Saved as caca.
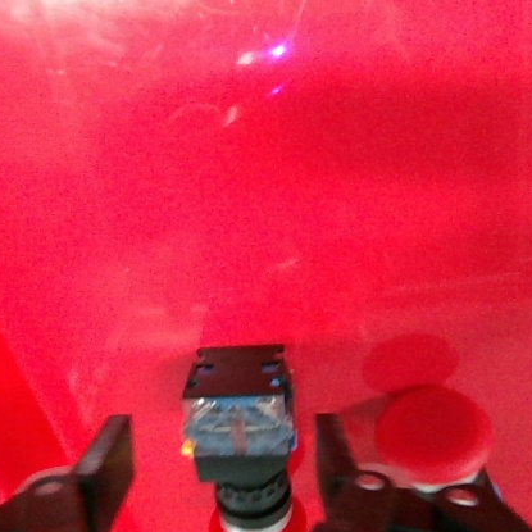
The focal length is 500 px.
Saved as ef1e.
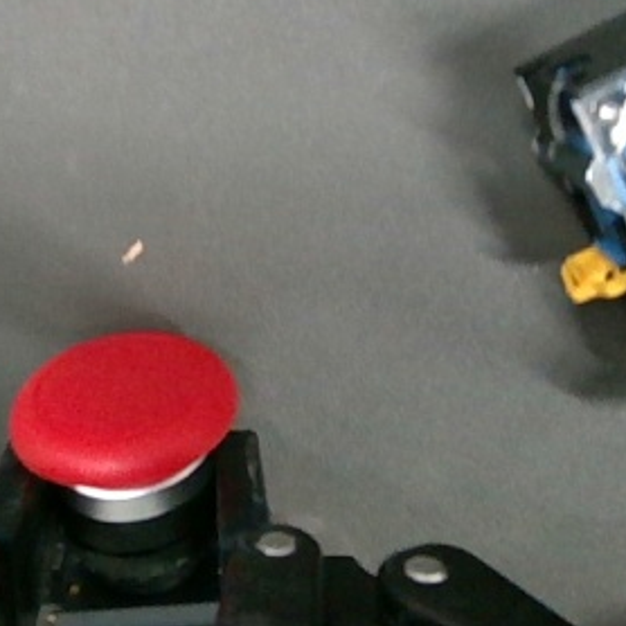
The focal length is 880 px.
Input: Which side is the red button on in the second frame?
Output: left
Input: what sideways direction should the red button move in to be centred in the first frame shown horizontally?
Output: left
